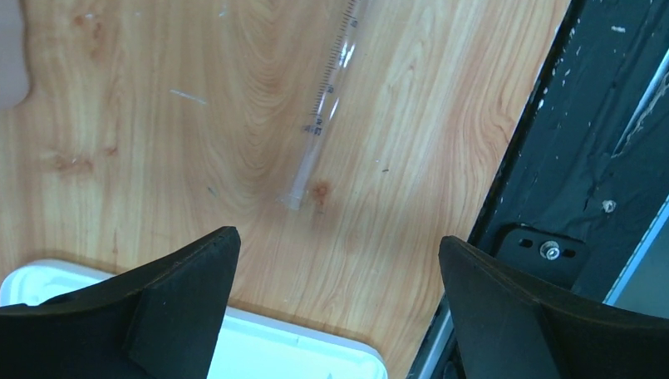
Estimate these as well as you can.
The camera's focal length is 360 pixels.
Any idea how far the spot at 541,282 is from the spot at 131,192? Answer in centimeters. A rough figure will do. Looks like 25 cm.
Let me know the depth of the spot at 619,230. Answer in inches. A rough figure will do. I'd say 10 in.
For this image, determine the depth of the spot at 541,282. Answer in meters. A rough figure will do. Roughly 0.09 m.
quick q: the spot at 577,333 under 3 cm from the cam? no
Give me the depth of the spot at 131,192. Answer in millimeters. 248 mm, roughly.
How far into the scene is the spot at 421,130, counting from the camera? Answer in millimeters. 237 mm, roughly.
